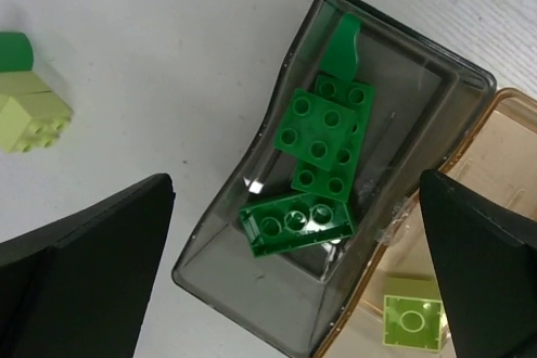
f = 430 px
After flipping this image so top swaps with bottom, is the pale yellow-green lego seen at (32,122) on the right or left? -> left
Is the pale yellow-green lego seen at (32,122) closer to the image's right edge than to its left edge? -> no
